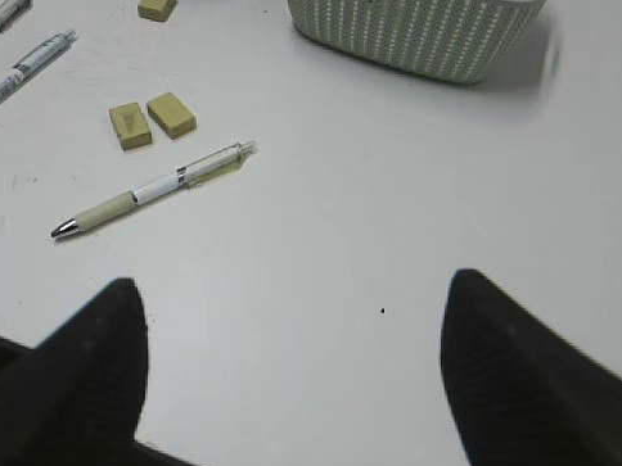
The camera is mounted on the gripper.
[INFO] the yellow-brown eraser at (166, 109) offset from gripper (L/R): left: 8.9 centimeters
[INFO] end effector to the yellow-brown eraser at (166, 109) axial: 33.9 centimeters
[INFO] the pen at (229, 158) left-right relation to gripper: left
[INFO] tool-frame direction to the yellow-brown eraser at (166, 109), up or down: down
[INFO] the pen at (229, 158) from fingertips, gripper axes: left: 4.3 centimeters, down: 8.7 centimeters, forward: 31.0 centimeters
